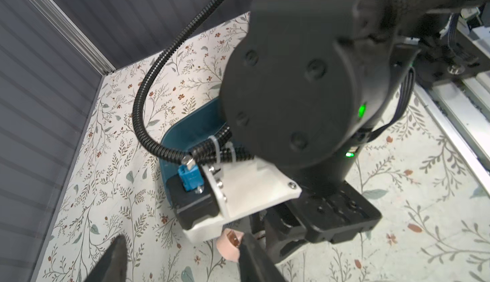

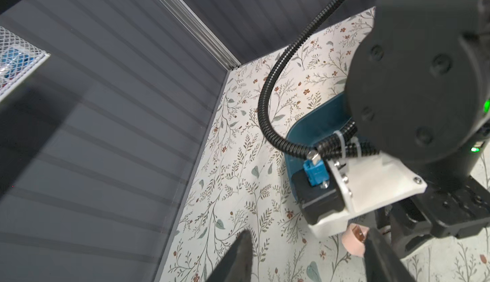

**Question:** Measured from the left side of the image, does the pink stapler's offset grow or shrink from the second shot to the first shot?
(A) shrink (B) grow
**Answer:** (A)

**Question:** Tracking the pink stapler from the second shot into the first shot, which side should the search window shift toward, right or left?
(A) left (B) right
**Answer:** (A)

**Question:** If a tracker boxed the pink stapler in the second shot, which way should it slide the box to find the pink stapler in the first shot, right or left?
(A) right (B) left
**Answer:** (B)

